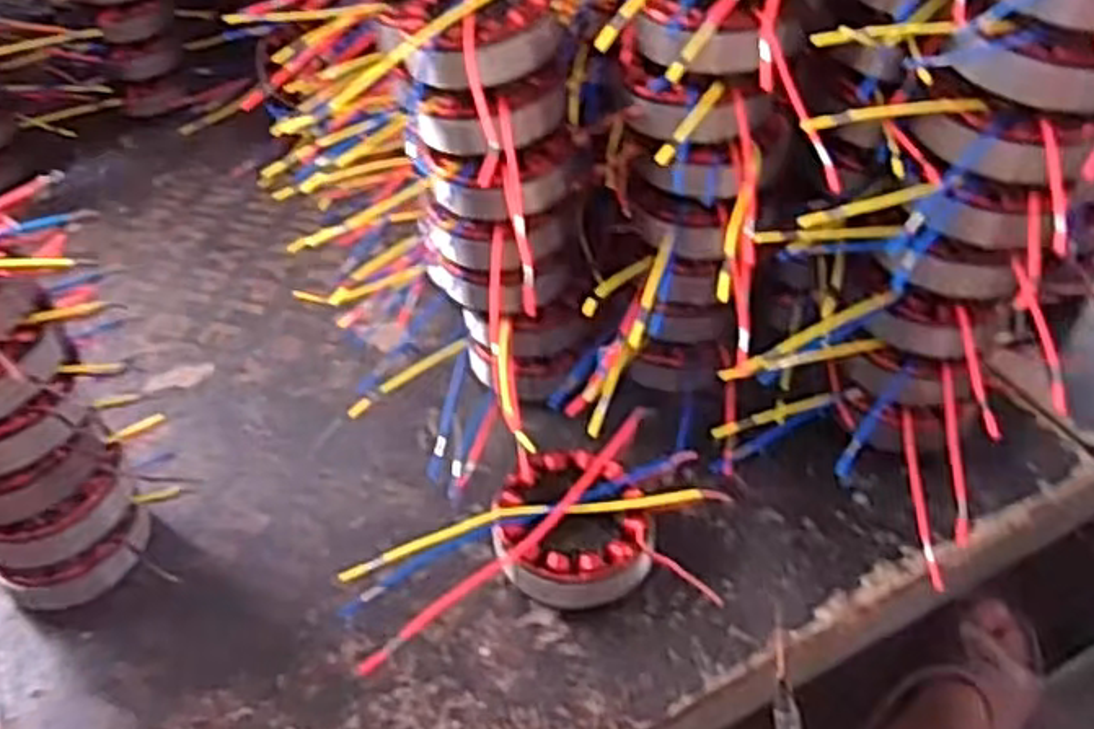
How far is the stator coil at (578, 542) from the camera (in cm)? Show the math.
Edge pixels: (573, 450), (573, 615)
Real size ≈ 9.3 cm
Apparent size = 615 - 450 = 165 px
Focal length ≈ 990 px
Distance = focal length * real size / apparent size = 990 * 9.3 / 165 = 55.8 cm
